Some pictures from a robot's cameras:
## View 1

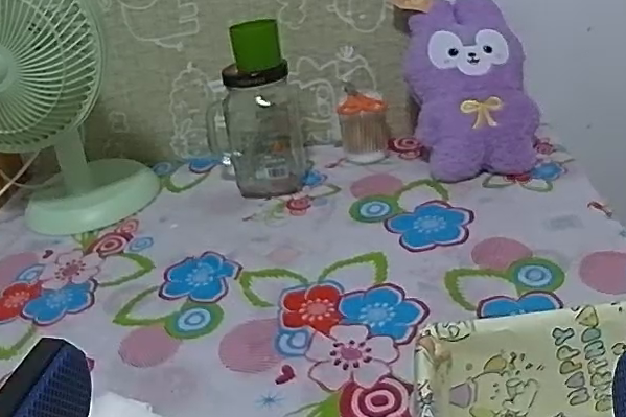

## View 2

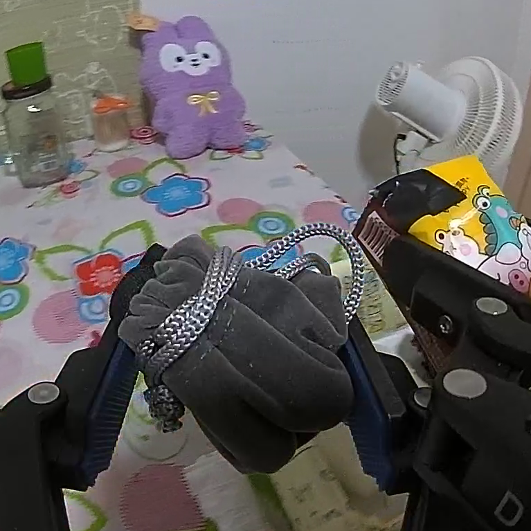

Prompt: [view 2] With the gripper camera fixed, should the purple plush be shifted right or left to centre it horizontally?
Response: right

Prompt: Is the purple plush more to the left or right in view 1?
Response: right

